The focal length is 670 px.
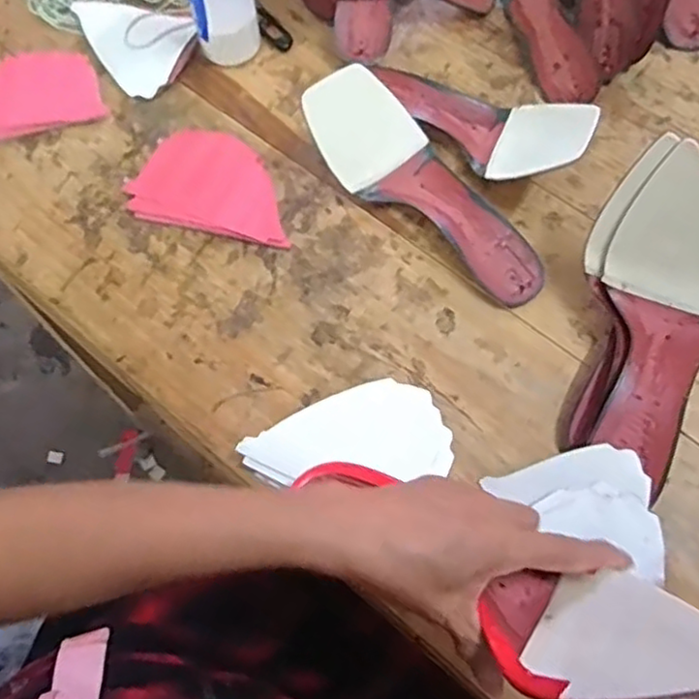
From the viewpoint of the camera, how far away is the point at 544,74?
0.63m

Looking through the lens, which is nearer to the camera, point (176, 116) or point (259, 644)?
point (259, 644)

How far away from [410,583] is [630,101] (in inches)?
20.17

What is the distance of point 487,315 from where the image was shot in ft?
1.78

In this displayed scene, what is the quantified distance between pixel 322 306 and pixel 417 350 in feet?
0.28

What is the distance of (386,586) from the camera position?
34.5 cm

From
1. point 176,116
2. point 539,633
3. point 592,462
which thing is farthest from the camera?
point 176,116

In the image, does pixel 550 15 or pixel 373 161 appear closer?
pixel 373 161

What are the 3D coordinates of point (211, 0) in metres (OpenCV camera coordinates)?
(-0.121, -0.306, 0.590)

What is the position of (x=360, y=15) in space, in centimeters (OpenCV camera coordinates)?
(1.1, -31.6, 63.7)

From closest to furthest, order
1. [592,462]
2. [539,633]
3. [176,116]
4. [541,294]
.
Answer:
[539,633] → [592,462] → [541,294] → [176,116]

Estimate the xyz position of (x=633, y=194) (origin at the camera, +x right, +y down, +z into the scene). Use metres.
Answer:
(0.208, -0.114, 0.493)

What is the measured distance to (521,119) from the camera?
59.3cm

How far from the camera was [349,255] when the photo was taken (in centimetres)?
56.6

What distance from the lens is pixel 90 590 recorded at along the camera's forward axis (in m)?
0.33

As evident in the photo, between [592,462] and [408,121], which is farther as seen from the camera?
[408,121]

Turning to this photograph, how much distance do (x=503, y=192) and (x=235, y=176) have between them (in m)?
0.23

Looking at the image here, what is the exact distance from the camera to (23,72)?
0.64 m

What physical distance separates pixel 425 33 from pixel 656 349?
39.0 cm

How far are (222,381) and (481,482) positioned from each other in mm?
210

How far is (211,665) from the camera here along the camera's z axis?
0.52 metres

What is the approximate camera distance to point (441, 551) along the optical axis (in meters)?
0.35

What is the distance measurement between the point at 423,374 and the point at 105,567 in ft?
0.91
